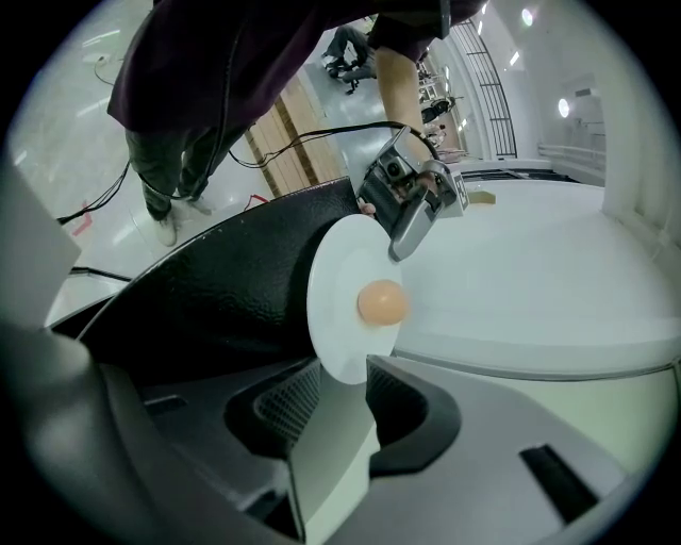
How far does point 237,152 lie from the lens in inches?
31.37

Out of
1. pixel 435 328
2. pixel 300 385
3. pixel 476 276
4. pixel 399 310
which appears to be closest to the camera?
pixel 300 385

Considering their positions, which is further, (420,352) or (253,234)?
(420,352)

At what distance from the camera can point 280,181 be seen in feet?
3.336

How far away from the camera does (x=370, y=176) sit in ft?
0.691

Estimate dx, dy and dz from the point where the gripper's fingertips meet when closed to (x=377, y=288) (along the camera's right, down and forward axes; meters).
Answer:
(0.036, -0.039, 0.033)

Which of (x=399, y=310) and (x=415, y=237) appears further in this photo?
(x=415, y=237)

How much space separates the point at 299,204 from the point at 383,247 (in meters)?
0.100

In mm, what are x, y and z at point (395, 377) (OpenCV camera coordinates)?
(26, 52, 71)

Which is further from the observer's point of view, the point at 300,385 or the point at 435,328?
the point at 435,328

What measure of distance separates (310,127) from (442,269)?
144.6 cm

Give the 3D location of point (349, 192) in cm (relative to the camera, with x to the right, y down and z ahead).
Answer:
(0.6, -8.1, 14.9)

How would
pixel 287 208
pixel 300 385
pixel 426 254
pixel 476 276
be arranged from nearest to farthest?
pixel 300 385
pixel 287 208
pixel 476 276
pixel 426 254

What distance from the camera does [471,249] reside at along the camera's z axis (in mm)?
709

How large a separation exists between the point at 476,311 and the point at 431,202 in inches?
19.15

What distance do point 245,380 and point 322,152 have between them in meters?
1.633

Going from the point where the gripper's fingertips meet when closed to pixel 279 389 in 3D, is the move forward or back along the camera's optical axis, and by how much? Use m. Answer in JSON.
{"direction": "back", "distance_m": 0.041}

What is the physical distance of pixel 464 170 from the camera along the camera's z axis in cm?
395.5

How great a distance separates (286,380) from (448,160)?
6.701 m

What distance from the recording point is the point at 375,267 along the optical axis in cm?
16.3

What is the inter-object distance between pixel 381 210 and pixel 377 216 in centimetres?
1.3

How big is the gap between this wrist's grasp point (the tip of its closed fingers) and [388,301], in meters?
0.060

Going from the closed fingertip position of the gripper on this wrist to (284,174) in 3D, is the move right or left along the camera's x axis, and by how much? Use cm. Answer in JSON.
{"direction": "left", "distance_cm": 42.8}

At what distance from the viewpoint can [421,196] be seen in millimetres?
181

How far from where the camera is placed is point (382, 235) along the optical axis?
0.171 meters

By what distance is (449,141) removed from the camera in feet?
12.997

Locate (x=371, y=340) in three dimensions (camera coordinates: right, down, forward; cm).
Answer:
(2.7, 6.3, 14.5)
